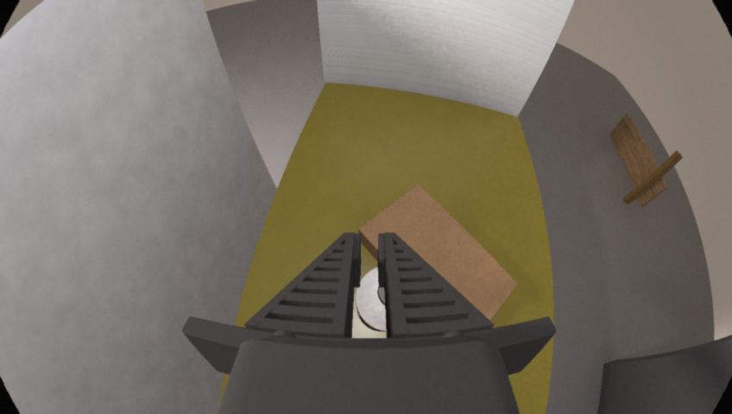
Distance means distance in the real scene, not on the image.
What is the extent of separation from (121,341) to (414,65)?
0.91 m

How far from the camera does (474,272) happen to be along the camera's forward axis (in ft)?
1.02

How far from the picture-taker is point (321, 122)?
0.50 meters

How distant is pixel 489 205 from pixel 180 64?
71.8cm

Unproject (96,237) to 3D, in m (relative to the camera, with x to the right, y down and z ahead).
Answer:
(-0.487, 0.055, 0.260)

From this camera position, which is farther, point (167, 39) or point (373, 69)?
point (373, 69)

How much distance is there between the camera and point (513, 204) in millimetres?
414

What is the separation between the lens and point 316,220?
39.1cm

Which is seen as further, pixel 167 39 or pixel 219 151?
pixel 219 151

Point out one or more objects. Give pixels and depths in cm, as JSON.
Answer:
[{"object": "box", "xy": [443, 248], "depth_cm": 32.7}]

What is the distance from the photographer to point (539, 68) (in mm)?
425

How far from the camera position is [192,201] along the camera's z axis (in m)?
0.55

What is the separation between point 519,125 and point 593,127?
2.28 m

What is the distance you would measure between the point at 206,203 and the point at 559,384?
64.91 inches

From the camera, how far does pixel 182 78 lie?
41.5cm

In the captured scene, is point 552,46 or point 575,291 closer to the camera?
point 552,46

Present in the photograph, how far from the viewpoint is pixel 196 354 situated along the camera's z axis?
565mm

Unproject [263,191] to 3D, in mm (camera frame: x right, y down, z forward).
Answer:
(-426, -63, 986)
